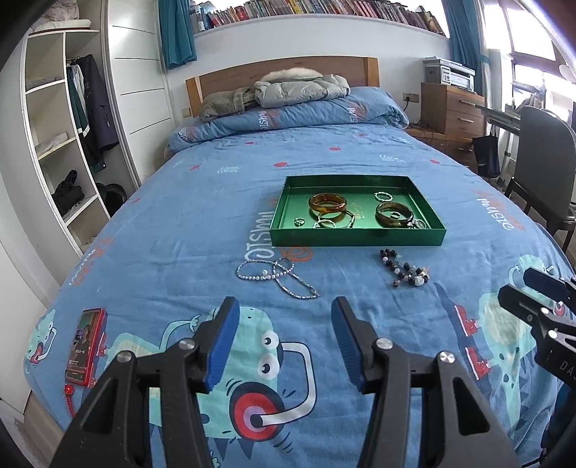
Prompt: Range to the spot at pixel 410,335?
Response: About 21.4 centimetres.

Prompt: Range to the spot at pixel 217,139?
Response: About 122.7 centimetres.

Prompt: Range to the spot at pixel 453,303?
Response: About 23.0 centimetres.

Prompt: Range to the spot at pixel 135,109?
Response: About 108.8 centimetres.

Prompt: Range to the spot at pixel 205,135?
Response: About 120.3 centimetres.

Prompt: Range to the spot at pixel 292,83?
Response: About 114.4 centimetres.

